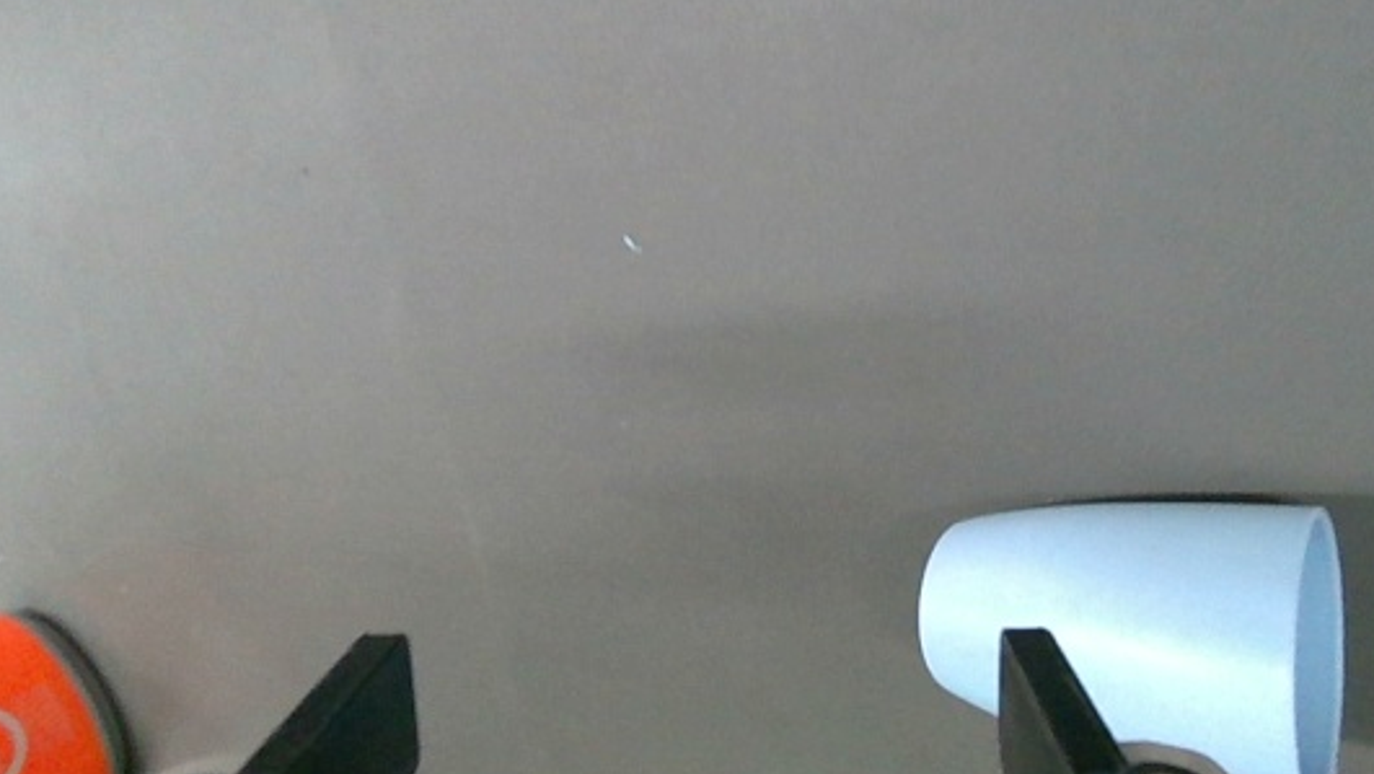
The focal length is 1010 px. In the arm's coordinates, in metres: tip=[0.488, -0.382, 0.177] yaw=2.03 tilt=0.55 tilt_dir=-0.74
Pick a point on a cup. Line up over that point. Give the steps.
Cup: pixel (1194, 609)
Spot straight below the gripper: (1027, 369)
Error right in the image ≈ 0.061 m
Error up in the image ≈ -0.038 m
Image right, in the arm's axes = (cos(yaw), sin(yaw)) = (cos(2.03), sin(2.03)) = (-0.443, 0.896)
Image up, in the arm's axes = (-sin(yaw), cos(yaw)) = (-0.896, -0.443)
Move = error right × image right + error up × image up = 0.061 × (-0.443, 0.896) + (-0.038) × (-0.896, -0.443) = (0.007, 0.071) m
New position = tip + move = (0.488, -0.382) + (0.007, 0.071) = (0.495, -0.311) m
Distance to move = √(0.007² + 0.071²) = 0.071 m
Lined up to begin with (within 0.02 m)? 0.071 ≥ 0.02, so no
